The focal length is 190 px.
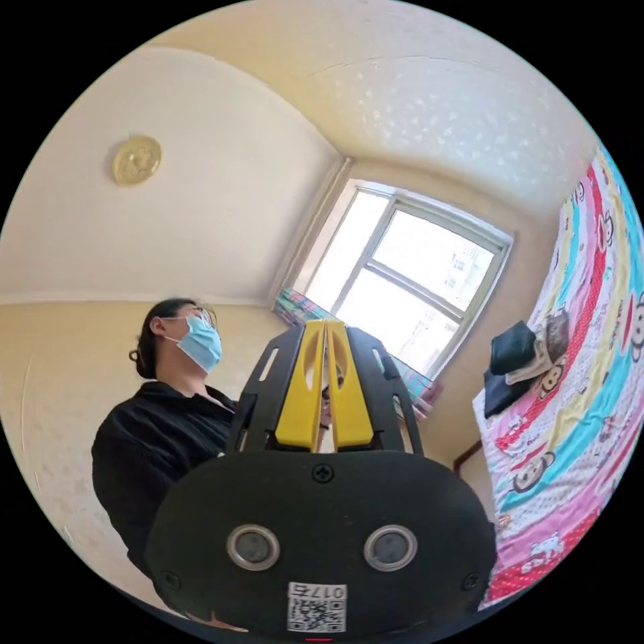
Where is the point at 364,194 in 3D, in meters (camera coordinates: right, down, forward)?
(0.551, -1.755, 2.047)

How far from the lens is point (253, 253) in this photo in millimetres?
2132

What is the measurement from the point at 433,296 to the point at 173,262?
8.855 ft

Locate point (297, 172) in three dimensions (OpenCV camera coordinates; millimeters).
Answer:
(-287, -1797, 1701)

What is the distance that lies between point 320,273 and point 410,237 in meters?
1.28

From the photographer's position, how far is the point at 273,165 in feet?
4.85

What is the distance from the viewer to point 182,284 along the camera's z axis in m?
1.72

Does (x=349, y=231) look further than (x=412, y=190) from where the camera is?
Yes

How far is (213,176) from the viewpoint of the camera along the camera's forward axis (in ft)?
3.95

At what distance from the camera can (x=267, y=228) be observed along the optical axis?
6.624 ft

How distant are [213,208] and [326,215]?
1.35 m

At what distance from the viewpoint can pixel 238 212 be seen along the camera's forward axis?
1.65 metres

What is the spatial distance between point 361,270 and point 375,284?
0.26 metres

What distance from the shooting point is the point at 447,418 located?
1.45 metres

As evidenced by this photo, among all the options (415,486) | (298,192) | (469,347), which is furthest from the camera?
(298,192)

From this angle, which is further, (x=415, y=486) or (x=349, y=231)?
(x=349, y=231)

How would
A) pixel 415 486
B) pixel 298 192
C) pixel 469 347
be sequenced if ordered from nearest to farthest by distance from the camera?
pixel 415 486, pixel 469 347, pixel 298 192

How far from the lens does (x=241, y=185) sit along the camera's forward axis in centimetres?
145.2

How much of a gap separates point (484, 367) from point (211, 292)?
300.0cm

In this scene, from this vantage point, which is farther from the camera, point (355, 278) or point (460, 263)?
point (355, 278)

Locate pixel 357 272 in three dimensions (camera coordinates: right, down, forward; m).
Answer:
(0.427, -0.674, 2.178)

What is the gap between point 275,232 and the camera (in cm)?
212.6

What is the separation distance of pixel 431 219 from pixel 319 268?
1.57 metres
